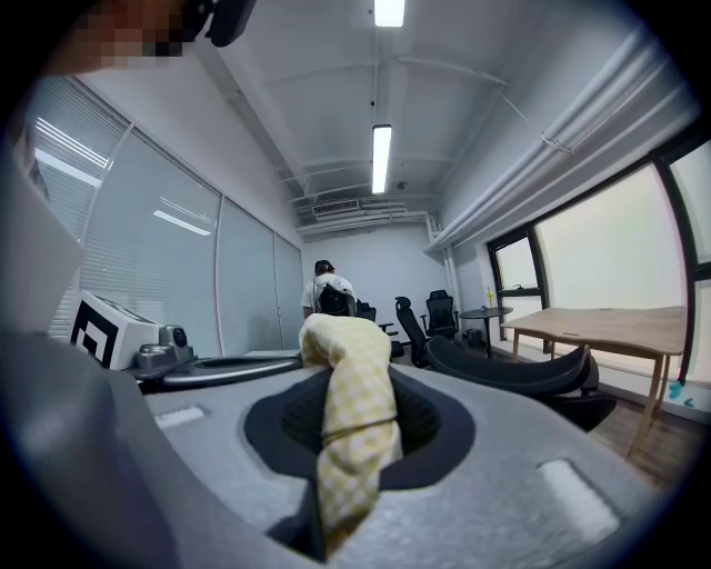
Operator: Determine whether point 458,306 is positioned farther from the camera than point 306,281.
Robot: No
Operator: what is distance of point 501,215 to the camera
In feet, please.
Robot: 6 ft
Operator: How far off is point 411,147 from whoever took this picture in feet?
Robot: 8 ft
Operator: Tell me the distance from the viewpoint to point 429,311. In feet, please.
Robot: 11 ft
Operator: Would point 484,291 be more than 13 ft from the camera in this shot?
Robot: No
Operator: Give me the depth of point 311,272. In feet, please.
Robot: 13 ft
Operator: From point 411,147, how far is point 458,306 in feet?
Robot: 10 ft
